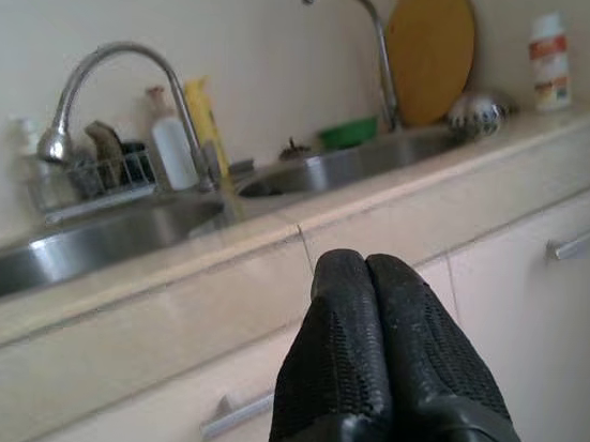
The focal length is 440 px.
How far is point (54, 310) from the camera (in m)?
0.299
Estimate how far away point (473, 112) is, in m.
0.730
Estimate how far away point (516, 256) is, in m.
0.478
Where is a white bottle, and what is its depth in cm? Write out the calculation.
Pixel: (169, 134)
Opposite edges: (155, 88), (185, 188)
Apparent size = sqrt((185 - 155)^2 + (188 - 88)^2) = 104 px
True size ≈ 18.3 cm
Depth = focal length * true size / apparent size = 440 * 18.3 / 104 = 77.4 cm
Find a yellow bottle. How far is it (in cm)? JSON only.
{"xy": [198, 101], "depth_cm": 80.3}
